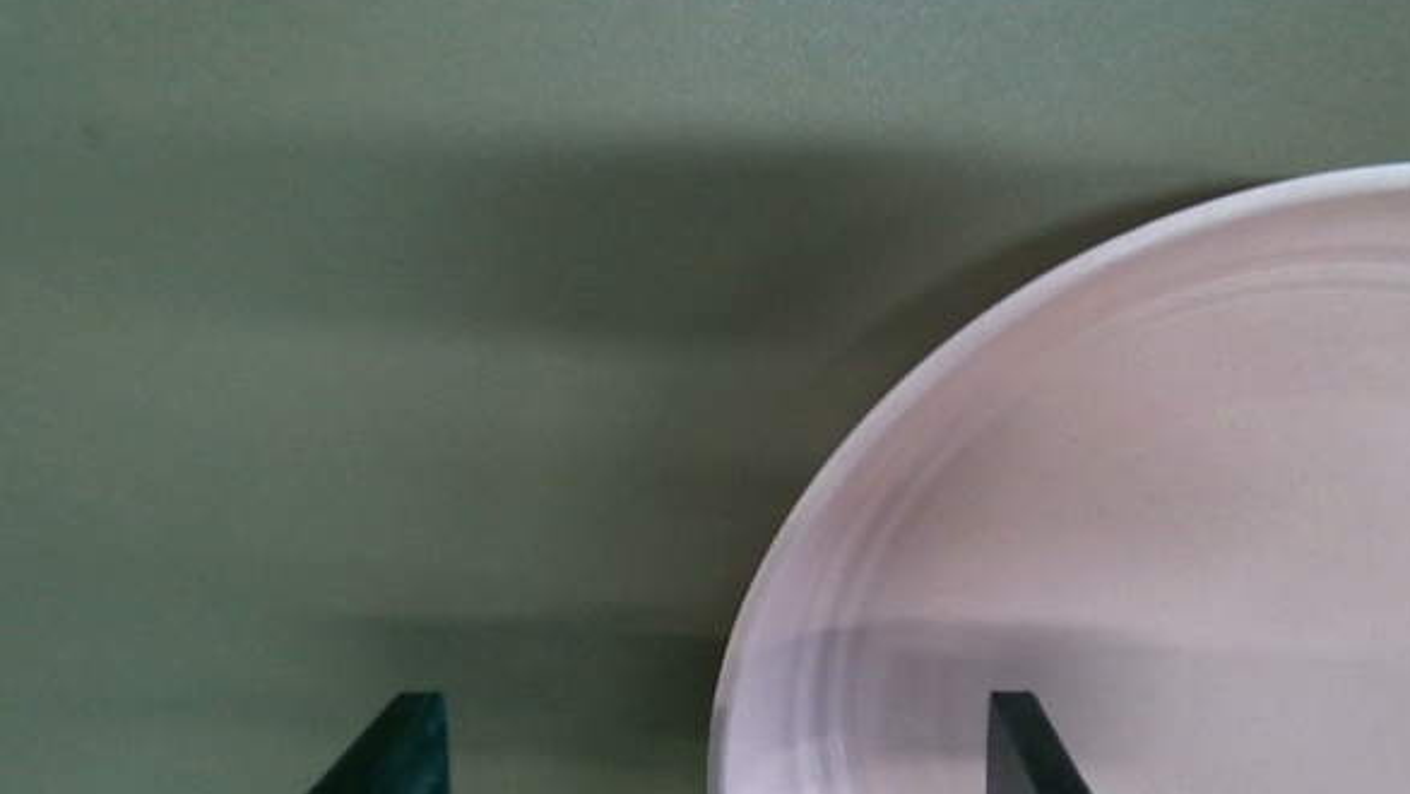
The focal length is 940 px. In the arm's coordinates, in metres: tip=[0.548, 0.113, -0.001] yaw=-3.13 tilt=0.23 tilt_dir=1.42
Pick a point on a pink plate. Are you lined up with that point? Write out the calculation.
Pink plate: pixel (1206, 496)
Where the gripper would land: (719, 714)
Offset right in the picture ≈ 0.081 m
Offset up in the picture ≈ 0.039 m
Picture right, in the arm's axes = (cos(yaw), sin(yaw)) = (cos(-3.13), sin(-3.13)) = (-1.000, -0.012)
Picture up, in the arm's axes = (-sin(yaw), cos(yaw)) = (0.012, -1.000)
Move = offset right × picture right + offset up × picture up = 0.081 × (-1.000, -0.012) + 0.039 × (0.012, -1.000) = (-0.081, -0.040) m
New position = tip + move = (0.548, 0.113) + (-0.081, -0.040) = (0.467, 0.073) m
Length of the move = √((-0.081)² + (-0.040)²) = 0.090 m
Lined up (within 0.02 m)? 0.090 ≥ 0.02, so no
